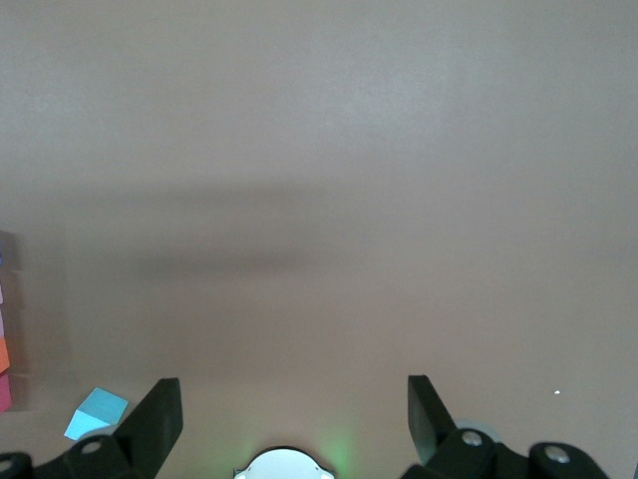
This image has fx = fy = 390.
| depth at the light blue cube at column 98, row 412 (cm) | 64.5 |
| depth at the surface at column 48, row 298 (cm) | 64.0 |
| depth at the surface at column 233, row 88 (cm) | 54.6 |
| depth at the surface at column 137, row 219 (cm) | 60.0 |
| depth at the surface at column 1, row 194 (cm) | 58.8 |
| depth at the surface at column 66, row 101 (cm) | 55.0 |
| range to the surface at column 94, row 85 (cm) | 54.4 |
